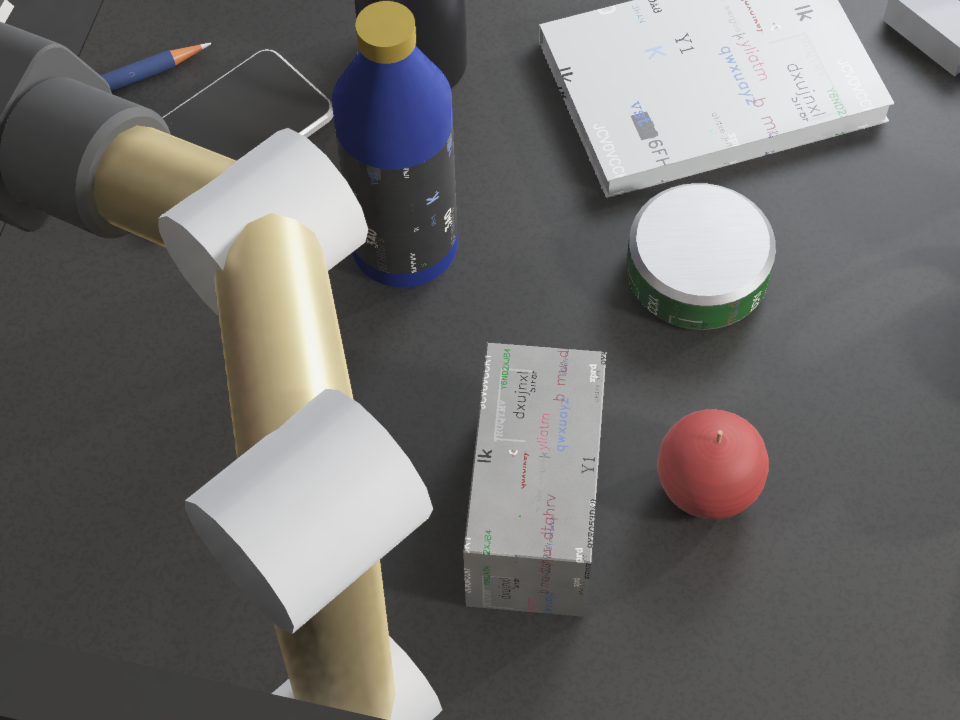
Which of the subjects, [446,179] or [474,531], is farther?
[446,179]

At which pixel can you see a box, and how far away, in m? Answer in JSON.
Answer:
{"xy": [534, 480], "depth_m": 0.901}

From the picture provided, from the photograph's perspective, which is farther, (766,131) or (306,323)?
(766,131)

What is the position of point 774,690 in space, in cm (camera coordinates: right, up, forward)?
(15.4, -17.3, 92.1)

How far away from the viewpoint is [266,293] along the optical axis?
0.62 meters

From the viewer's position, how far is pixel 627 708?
91.7 cm

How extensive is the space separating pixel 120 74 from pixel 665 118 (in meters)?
0.34

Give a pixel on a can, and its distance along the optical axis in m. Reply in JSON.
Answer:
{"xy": [700, 256], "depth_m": 1.013}

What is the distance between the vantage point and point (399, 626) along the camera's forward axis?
941 mm

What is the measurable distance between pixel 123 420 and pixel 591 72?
0.36 m

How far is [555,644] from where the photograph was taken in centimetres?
93.5

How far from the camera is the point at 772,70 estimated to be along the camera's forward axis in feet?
3.61

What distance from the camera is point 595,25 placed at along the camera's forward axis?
112.0 cm

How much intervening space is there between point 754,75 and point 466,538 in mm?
386

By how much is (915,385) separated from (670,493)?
0.17 metres

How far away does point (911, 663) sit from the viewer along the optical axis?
3.043 feet

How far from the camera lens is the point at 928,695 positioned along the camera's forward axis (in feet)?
3.01

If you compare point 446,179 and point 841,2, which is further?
point 841,2

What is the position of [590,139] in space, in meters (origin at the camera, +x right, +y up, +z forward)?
(0.067, 0.135, 1.076)
